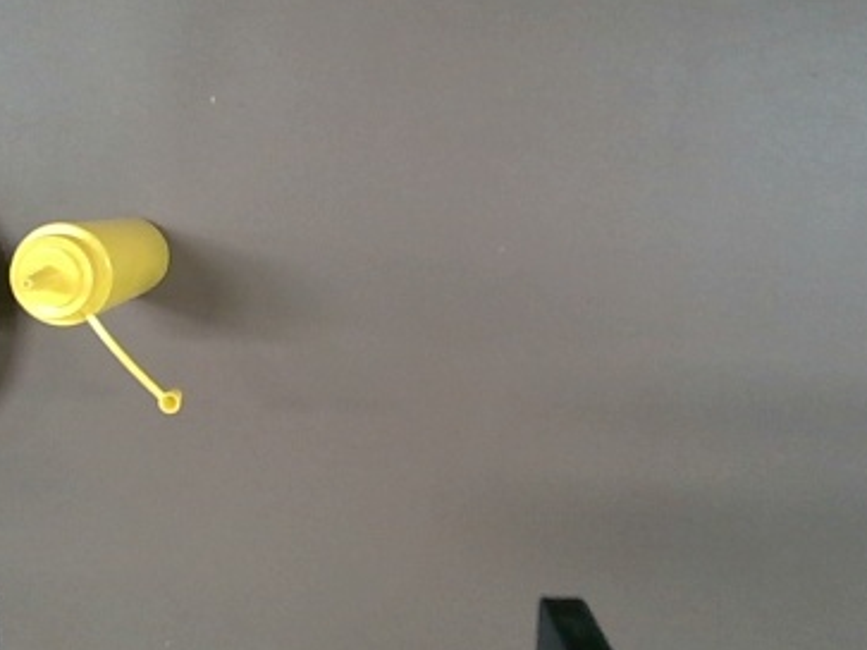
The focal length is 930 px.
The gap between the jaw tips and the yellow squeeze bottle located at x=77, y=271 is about 27.9 centimetres.
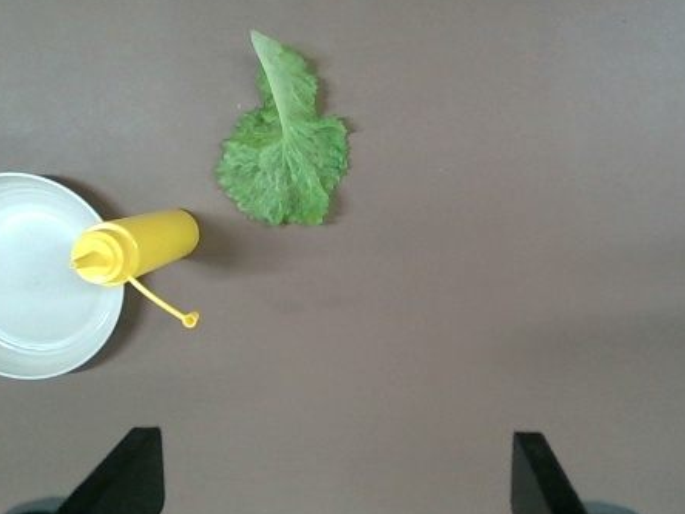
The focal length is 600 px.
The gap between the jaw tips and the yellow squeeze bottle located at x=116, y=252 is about 31.3 centimetres.
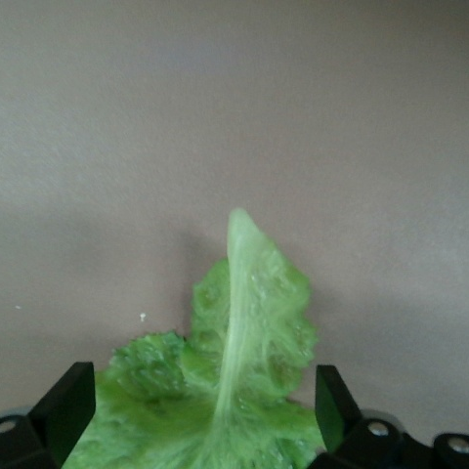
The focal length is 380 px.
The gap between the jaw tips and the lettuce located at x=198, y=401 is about 1.8 centimetres.
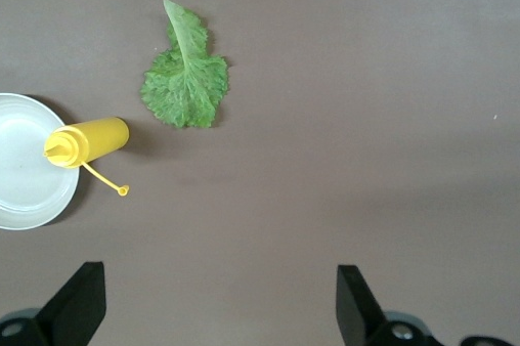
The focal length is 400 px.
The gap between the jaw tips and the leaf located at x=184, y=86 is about 40.3 centimetres.
